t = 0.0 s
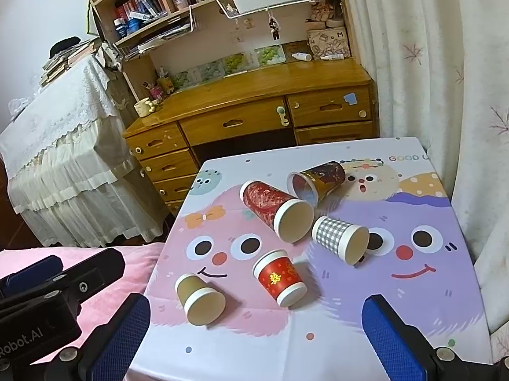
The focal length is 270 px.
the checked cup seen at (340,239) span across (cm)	6.9
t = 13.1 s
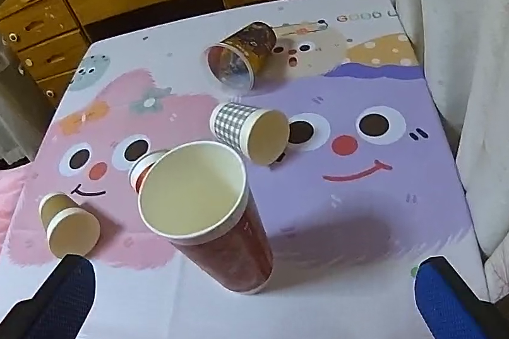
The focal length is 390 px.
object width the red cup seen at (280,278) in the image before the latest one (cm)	6.7
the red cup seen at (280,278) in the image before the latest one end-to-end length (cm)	10.7
